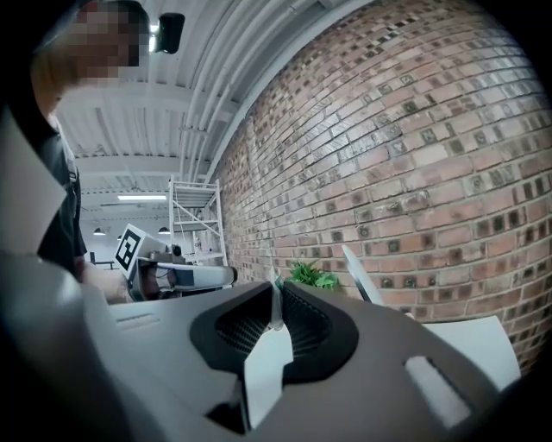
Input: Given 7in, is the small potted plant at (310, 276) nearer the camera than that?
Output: No.
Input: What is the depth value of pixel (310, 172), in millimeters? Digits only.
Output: 561
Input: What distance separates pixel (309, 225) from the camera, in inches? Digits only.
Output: 22.9
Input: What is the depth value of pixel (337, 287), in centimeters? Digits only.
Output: 47.1
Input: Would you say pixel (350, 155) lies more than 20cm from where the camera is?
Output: Yes.
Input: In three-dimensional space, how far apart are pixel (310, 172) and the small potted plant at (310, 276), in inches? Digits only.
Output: 17.2
